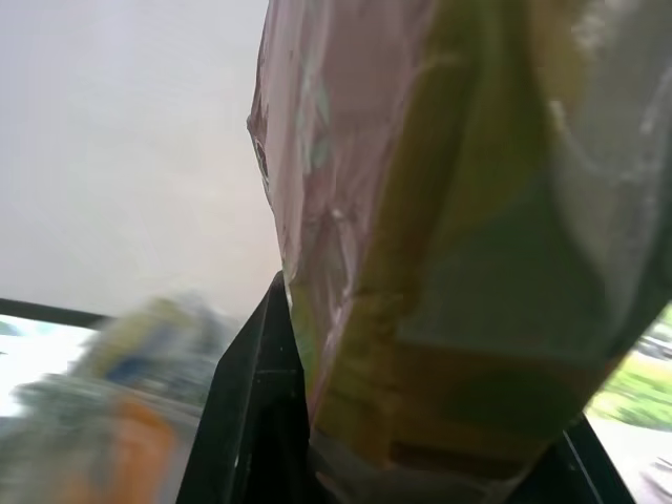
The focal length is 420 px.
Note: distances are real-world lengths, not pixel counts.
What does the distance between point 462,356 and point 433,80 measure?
0.04 metres

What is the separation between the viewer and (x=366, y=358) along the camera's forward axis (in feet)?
0.20

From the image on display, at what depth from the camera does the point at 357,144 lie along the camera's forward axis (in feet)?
0.20

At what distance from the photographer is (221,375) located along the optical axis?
0.07 m

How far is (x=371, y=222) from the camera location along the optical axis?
0.06 m

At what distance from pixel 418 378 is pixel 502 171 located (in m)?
0.03

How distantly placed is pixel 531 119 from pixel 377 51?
22 mm

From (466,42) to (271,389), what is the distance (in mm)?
55

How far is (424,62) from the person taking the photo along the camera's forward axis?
50 mm

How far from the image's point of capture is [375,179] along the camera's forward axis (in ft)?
0.18

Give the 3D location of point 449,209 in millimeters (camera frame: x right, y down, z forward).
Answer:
(14, -6, 53)

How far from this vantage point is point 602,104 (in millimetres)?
51

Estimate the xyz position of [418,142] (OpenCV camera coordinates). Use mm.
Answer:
(10, -14, 52)

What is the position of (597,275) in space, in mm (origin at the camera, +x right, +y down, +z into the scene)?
(35, 3, 56)

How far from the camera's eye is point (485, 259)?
5.5 centimetres

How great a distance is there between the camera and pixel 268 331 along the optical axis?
7.1cm
